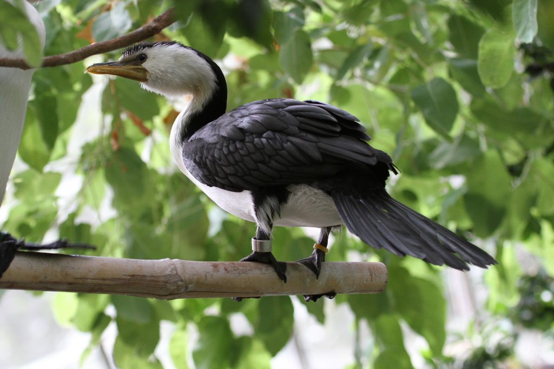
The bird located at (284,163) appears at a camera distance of 81 centimeters.
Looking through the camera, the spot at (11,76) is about 80 centimeters away.
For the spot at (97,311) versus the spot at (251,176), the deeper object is the spot at (97,311).
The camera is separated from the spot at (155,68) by 88 centimeters.
